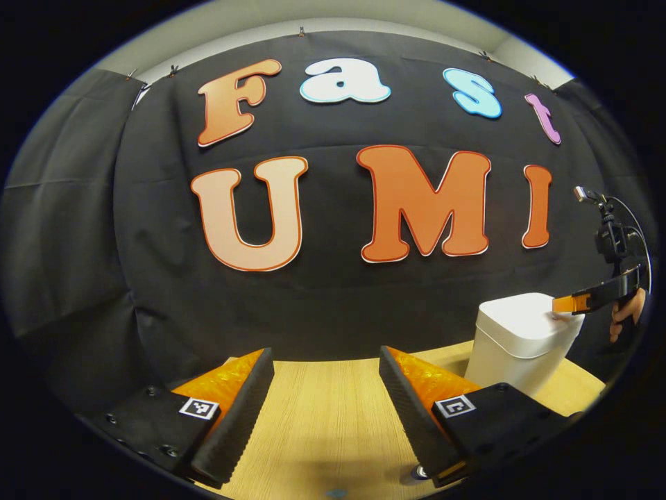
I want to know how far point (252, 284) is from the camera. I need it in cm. The picture puts point (252, 284) at a depth of 50.0 centimetres.
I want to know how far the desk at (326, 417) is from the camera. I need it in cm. The picture puts the desk at (326, 417) at a depth of 33.8 centimetres.
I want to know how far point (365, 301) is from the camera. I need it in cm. The picture puts point (365, 301) at a depth of 50.0 centimetres.
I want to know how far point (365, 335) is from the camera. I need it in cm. The picture puts point (365, 335) at a depth of 52.5 centimetres.
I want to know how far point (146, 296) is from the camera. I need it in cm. The picture puts point (146, 296) at a depth of 41.7 centimetres.
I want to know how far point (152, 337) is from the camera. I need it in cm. The picture puts point (152, 337) at a depth of 40.9 centimetres.
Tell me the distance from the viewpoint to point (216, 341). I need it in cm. The camera sees point (216, 341) at a depth of 53.8 centimetres.
